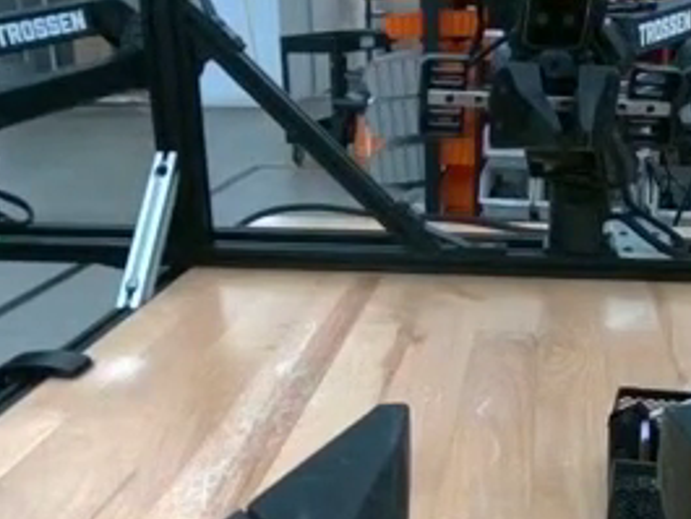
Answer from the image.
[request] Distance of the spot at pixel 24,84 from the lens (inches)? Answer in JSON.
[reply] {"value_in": 33.1}
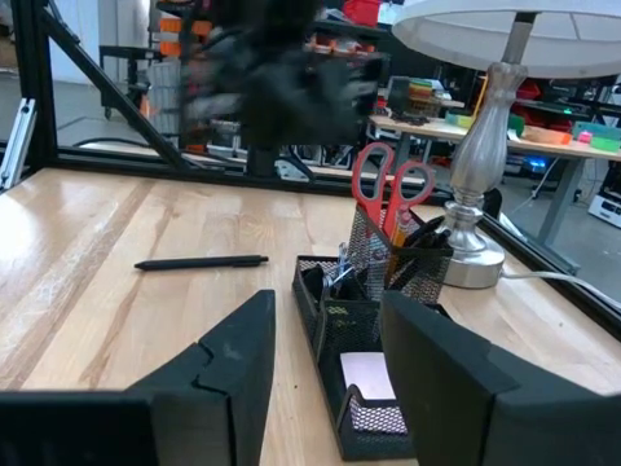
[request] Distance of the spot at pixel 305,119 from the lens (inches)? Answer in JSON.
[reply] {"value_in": 11.8}
